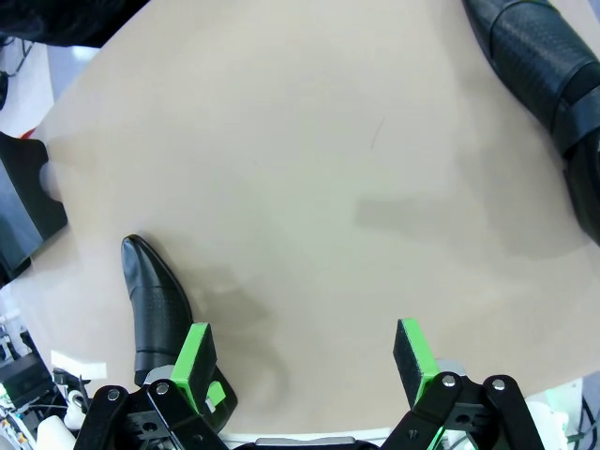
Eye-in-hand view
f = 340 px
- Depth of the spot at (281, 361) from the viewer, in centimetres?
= 37.8
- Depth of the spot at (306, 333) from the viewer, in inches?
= 14.0
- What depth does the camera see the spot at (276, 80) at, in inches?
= 11.9
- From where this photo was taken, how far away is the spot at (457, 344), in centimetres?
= 30.1
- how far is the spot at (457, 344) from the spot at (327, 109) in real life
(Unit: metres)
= 0.259
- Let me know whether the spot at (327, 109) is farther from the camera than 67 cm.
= No.
